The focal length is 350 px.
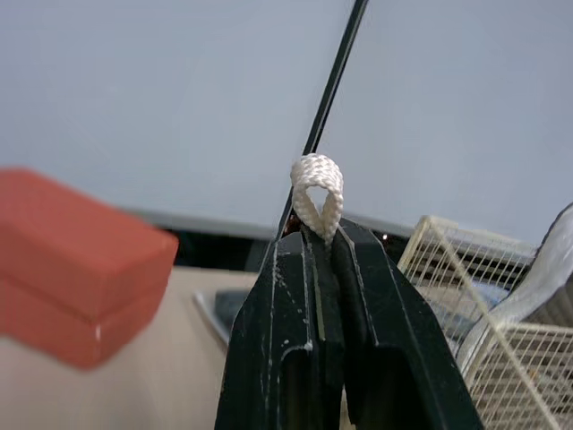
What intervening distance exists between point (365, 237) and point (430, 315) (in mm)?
21

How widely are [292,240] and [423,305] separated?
30 millimetres

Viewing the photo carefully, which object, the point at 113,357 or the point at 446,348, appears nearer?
the point at 446,348

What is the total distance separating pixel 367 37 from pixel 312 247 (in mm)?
814

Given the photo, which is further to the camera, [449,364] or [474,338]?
[474,338]

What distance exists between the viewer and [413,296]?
62 millimetres

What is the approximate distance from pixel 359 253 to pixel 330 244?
0.50 inches

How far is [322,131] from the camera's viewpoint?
31.55 inches

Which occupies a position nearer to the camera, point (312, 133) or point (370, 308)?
point (370, 308)

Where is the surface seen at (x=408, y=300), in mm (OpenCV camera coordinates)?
(21, 16, 62)

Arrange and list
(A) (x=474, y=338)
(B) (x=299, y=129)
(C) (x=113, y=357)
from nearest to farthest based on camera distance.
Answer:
(A) (x=474, y=338) → (C) (x=113, y=357) → (B) (x=299, y=129)

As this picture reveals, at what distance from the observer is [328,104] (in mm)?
784

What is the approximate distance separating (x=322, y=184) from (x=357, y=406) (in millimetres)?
46

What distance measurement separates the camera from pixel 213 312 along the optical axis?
1.379 feet

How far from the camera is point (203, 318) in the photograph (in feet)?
1.360

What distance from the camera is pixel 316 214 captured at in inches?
3.41

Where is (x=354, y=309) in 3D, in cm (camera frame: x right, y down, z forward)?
(1.2, 1.7, 6.2)

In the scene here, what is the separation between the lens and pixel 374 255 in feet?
0.228

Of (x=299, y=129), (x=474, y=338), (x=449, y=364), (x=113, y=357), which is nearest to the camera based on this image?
(x=449, y=364)

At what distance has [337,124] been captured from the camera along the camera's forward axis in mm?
811

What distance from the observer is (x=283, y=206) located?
0.814 metres

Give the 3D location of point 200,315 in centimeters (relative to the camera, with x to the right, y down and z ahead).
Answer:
(-10.5, 12.3, 41.6)

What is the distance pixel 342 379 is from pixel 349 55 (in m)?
0.809
